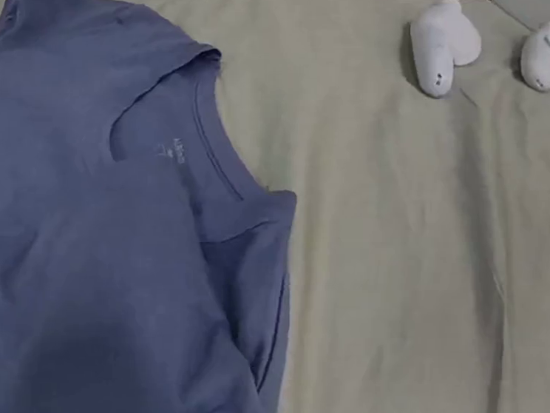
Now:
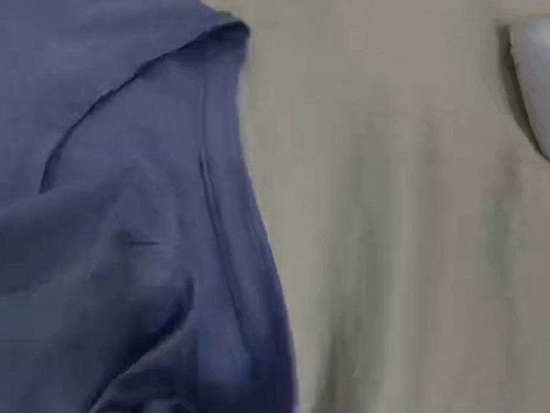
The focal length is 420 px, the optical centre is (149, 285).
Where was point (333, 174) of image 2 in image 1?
[269, 116]
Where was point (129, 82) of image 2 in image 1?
[151, 89]
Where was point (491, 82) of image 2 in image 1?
[388, 59]
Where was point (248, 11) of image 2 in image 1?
[221, 41]
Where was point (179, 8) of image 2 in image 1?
[180, 45]
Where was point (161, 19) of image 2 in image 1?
[171, 52]
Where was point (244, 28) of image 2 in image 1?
[217, 52]
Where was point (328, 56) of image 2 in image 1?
[272, 62]
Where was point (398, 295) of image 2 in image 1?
[307, 163]
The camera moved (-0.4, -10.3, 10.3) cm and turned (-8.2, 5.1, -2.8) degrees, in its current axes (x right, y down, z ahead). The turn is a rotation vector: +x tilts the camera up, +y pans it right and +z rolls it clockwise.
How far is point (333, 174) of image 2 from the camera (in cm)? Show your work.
Same point in image 1: (269, 116)
Lens distortion: too large to triangulate
Depth ≈ 14.2 cm
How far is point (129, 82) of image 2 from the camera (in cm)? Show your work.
Same point in image 1: (151, 89)
Lens distortion: too large to triangulate
Depth ≈ 17.0 cm
